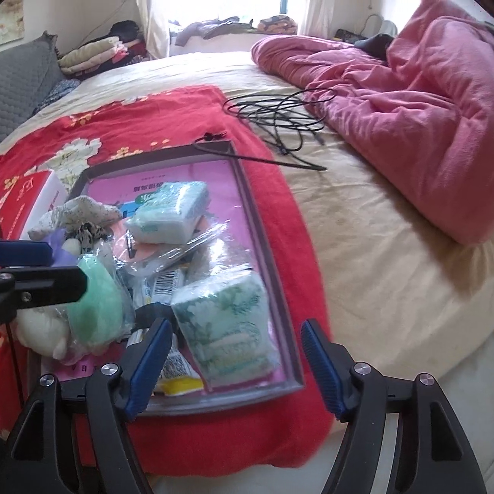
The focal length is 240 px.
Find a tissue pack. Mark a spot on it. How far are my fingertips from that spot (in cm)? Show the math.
Where the fingertips would meet: pixel (240, 324), depth: about 12.9 cm
Tissue pack: pixel (228, 323), depth: about 13.1 cm
Forward = object depth - fingertip depth = 13.1 - 12.9 = 0.2 cm
Right of the fingertips: about -0.7 cm
Down from the fingertips: about 0.0 cm
Straight-line distance = sqrt(forward^2 + right^2 + down^2) = sqrt(0.2^2 + (-0.7)^2 + 0.0^2) = 0.7 cm
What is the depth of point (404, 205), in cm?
28.6
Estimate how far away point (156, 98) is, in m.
0.485
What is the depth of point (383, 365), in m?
0.171
